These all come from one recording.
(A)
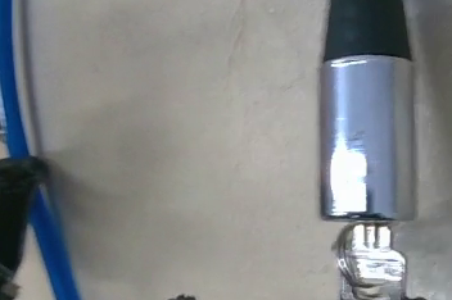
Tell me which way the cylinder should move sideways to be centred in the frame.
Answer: Left
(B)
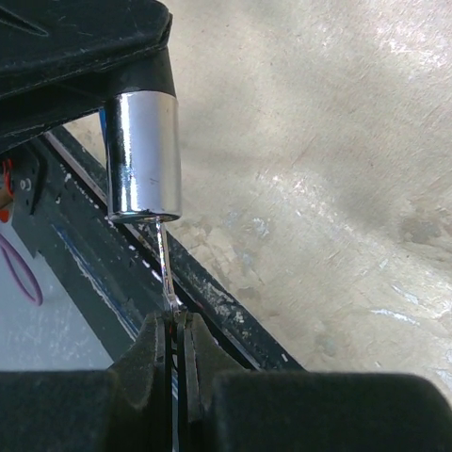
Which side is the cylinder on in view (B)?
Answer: Left
